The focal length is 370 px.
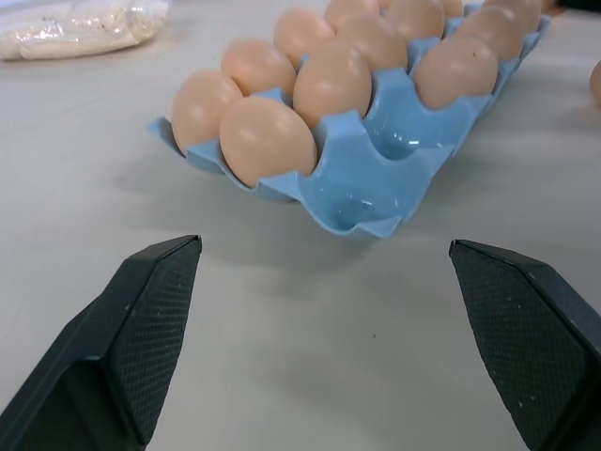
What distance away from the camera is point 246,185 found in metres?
0.167

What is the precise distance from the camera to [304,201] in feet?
0.483

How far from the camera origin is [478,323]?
0.289 feet

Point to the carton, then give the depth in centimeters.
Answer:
(376, 182), 16.4 centimeters

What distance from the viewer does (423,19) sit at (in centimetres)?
23.2

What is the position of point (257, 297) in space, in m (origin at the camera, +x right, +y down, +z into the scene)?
(-0.017, 0.029, 0.151)

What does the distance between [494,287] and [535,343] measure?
1.6 cm

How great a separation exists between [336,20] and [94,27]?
0.844 ft

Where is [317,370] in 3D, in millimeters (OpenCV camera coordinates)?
(6, 48, 123)

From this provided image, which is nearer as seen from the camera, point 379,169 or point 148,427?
point 148,427

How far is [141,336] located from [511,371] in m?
0.072

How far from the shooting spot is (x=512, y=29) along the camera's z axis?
0.206 m

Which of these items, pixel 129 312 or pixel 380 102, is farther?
pixel 380 102

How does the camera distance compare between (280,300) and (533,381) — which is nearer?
(533,381)

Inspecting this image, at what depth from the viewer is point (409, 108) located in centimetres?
19.0

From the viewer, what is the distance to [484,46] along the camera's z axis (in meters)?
0.188

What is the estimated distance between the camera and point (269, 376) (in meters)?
0.122

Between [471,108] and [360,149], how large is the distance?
0.207 feet
